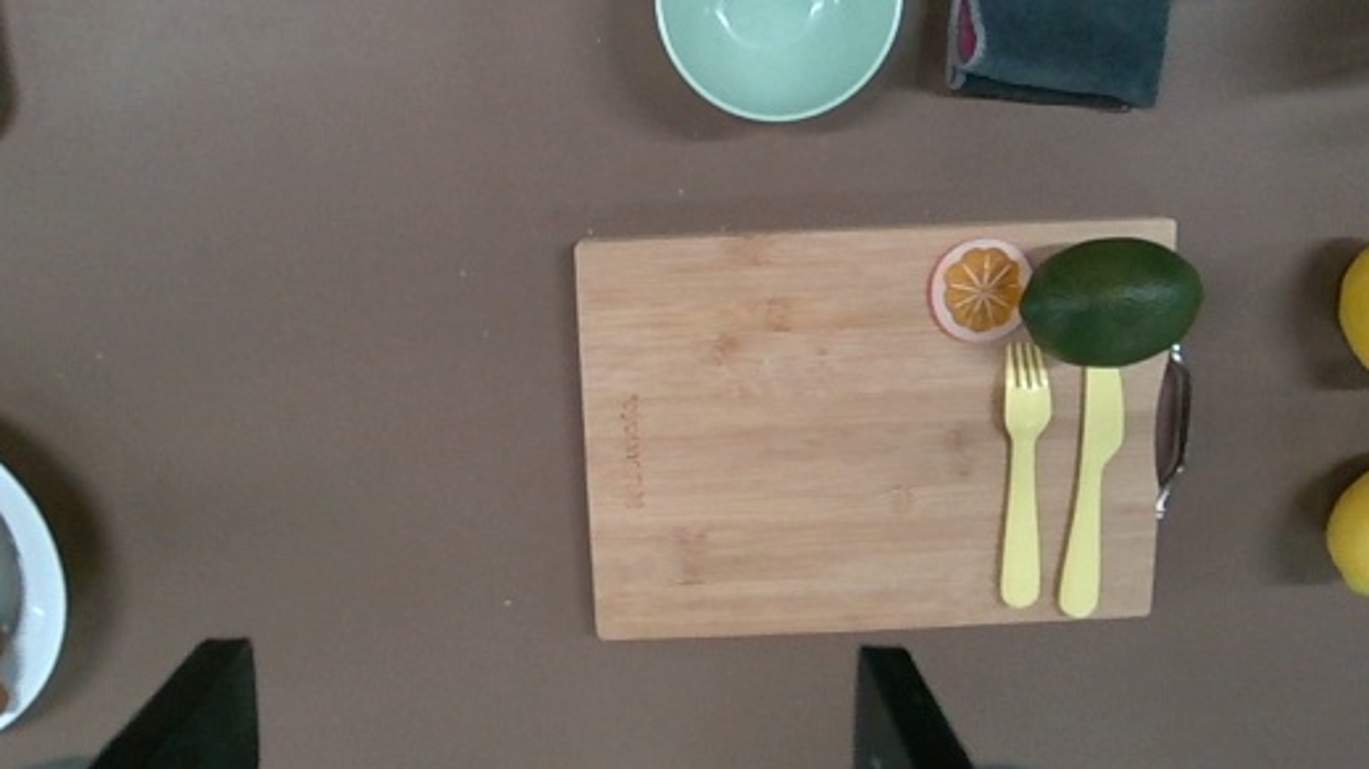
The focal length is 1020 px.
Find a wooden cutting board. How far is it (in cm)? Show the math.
Location: (799, 446)
Endpoints: (875, 231), (891, 628)
Span in pixels = √((891 − 875)² + (628 − 231)²) = 397 px
True span ≈ 23.9 cm
Distance = focal length × true span ÷ span in pixels = 1020 × 23.9 ÷ 397 = 61.4 cm
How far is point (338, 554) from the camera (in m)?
0.610
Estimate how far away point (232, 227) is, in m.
0.573
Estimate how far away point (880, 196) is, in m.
0.567
